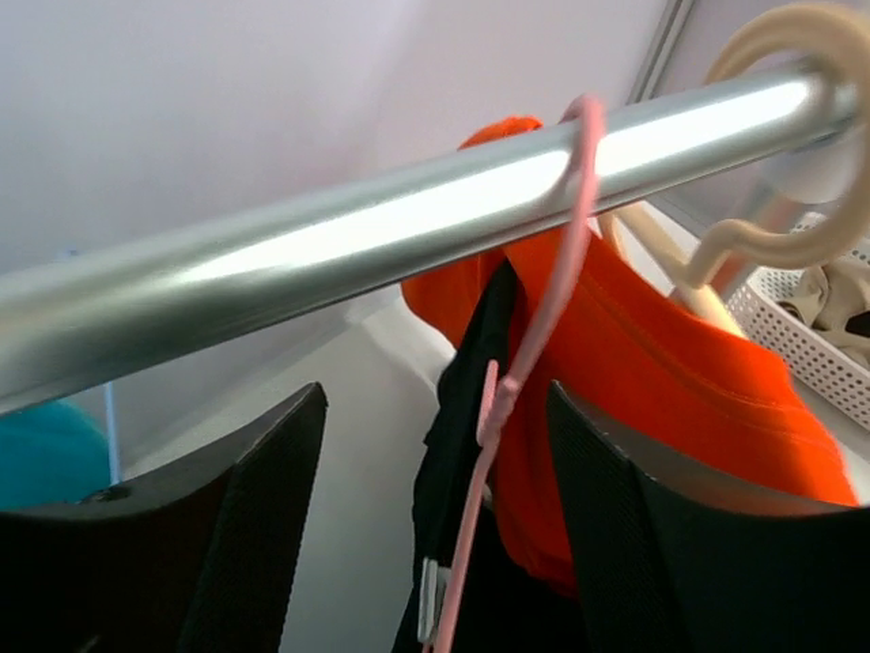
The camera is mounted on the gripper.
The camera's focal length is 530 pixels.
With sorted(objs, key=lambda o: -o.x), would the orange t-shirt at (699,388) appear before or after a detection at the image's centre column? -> Before
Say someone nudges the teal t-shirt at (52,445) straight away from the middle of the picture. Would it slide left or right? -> Left
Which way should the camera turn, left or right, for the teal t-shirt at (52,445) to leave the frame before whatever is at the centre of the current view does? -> Right
